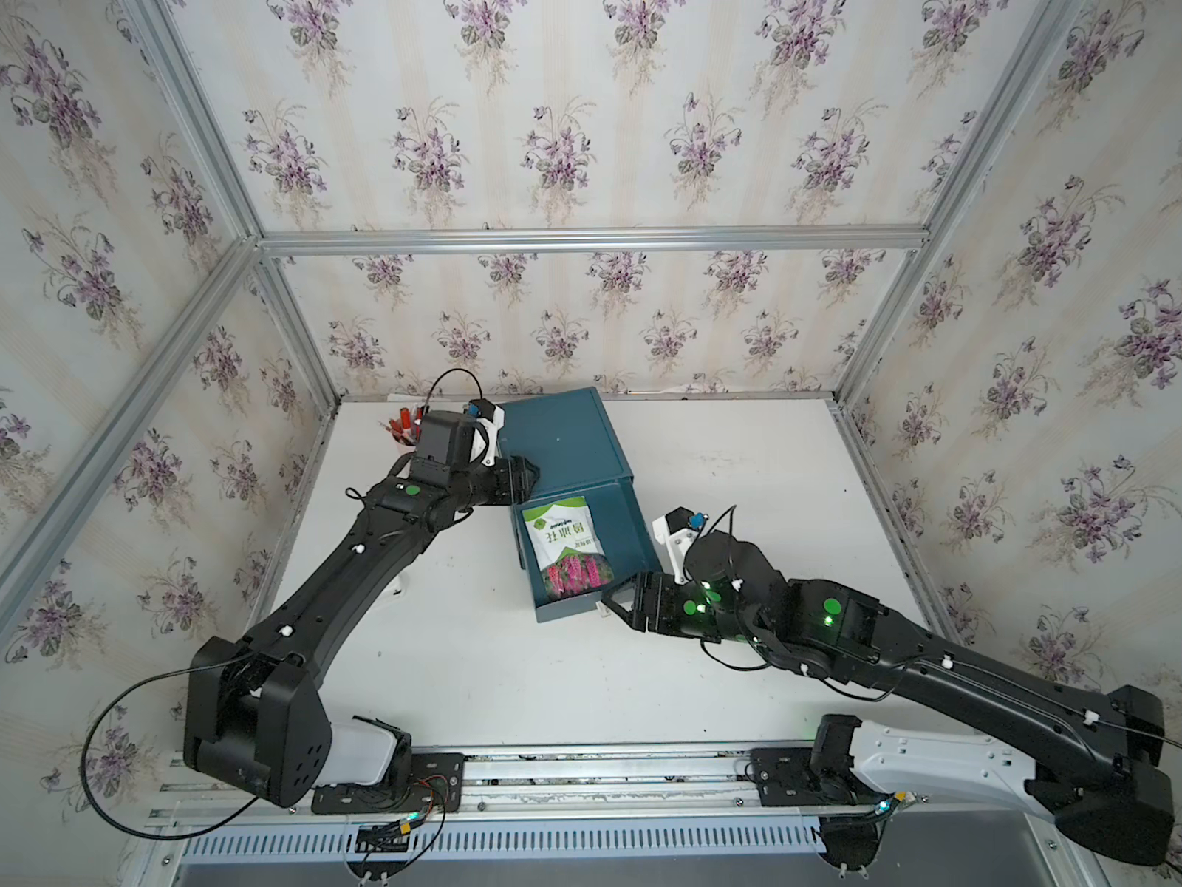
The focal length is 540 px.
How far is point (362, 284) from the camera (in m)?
1.04
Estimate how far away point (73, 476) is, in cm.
60.1
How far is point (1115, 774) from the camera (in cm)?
39.7
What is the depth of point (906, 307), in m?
1.06
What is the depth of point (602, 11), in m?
0.74
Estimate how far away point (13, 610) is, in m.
0.52
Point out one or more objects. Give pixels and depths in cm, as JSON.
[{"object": "teal drawer cabinet", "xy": [572, 440], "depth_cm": 86.1}, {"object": "aluminium mounting rail", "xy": [802, 781], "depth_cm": 74.2}]
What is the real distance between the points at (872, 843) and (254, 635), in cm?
79.4
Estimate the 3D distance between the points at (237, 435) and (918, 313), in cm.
126.9
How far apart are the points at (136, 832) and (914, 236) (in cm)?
127.0
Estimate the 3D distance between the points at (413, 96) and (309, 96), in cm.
15.1
